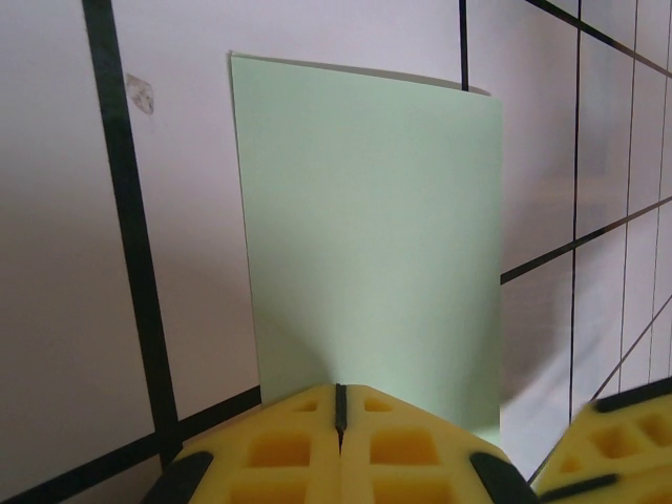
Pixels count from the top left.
Point (524,238) appears at a camera distance of 15.8 centimeters.
Point (231,104) appears at a camera distance of 7.2 centimeters.
Point (230,440) appears at a camera distance of 6.8 centimeters.
